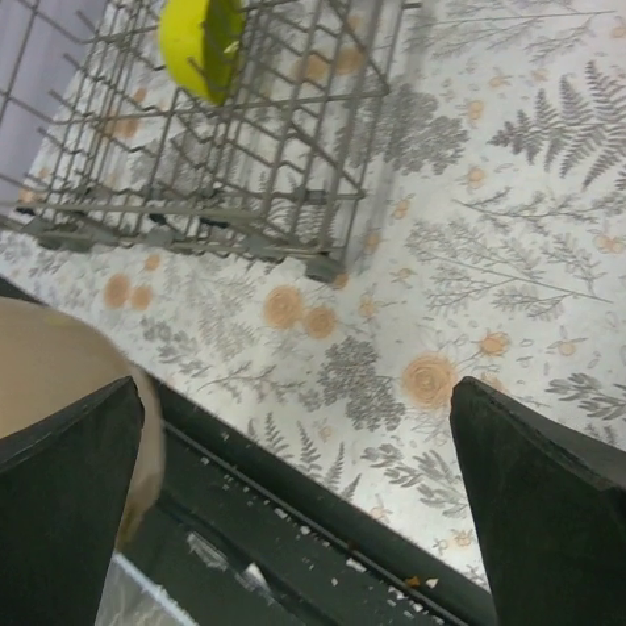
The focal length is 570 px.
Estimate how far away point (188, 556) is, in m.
0.489
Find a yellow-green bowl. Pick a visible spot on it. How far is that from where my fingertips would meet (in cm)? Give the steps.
Where the fingertips would meet: pixel (294, 387), depth ≈ 14.9 cm
Yellow-green bowl: pixel (200, 70), depth ≈ 48.3 cm
Ahead = object depth - fingertip depth = 48.3 - 14.9 = 33.4 cm
Right of the fingertips ≈ -8.2 cm
Down from the fingertips ≈ -22.8 cm
Distance = √(ahead² + right² + down²) = √(33.4² + (-8.2)² + (-22.8)²) = 41.3 cm
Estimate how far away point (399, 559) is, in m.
0.410
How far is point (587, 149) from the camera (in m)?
0.402
